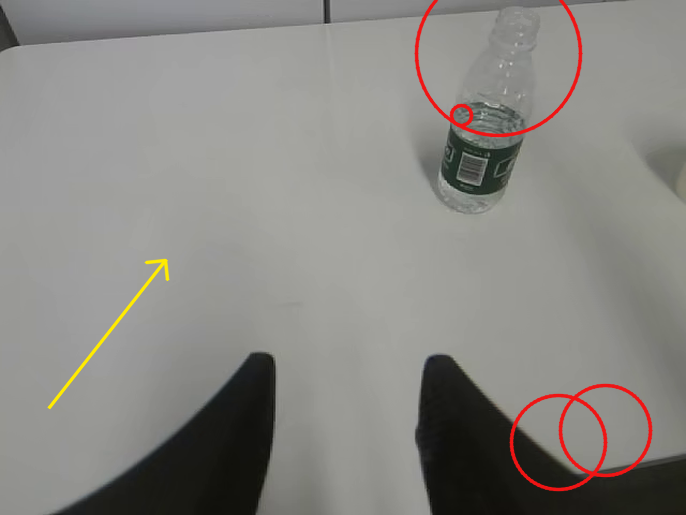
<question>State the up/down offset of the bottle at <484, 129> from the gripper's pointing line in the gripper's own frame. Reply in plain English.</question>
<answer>The TCP, moving up or down in the tool frame to center on the bottle at <484, 129>, needs to go 0.5 inches up.</answer>
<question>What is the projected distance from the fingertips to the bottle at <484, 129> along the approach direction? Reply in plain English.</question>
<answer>For the fingertips to be even with the bottle at <484, 129>, the arm must advance 11.5 inches.</answer>
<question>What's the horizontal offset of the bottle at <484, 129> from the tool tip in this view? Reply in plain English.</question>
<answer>The left/right gap between the gripper fingers and the bottle at <484, 129> measures 3.9 inches to the right.</answer>
